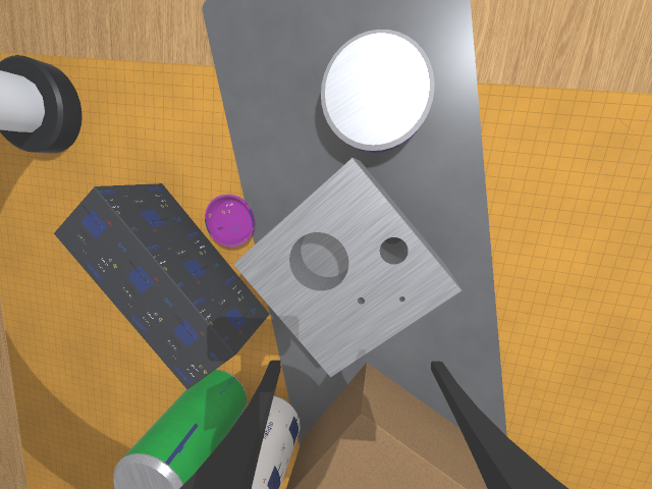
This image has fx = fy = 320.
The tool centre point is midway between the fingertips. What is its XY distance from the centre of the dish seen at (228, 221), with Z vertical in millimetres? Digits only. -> 142
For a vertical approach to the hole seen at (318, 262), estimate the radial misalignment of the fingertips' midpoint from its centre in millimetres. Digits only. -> 41
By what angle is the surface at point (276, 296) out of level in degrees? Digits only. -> 0
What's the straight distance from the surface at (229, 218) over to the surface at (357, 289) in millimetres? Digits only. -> 154
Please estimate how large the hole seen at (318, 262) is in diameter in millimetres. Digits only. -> 46
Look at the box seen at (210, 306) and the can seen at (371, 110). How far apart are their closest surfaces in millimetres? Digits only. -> 167
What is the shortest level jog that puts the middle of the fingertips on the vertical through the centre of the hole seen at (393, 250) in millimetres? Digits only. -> 29
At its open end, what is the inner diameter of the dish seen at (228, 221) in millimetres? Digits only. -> 48
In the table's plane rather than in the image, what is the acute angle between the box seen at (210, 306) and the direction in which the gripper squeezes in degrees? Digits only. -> 51
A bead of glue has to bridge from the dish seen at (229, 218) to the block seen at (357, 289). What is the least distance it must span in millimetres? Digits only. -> 14
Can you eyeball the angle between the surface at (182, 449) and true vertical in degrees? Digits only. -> 0
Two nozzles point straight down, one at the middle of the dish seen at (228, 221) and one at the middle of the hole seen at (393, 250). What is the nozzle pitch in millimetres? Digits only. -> 154
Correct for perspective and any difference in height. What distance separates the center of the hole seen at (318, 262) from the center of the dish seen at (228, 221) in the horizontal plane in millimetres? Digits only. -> 101
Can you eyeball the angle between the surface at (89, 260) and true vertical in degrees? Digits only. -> 90
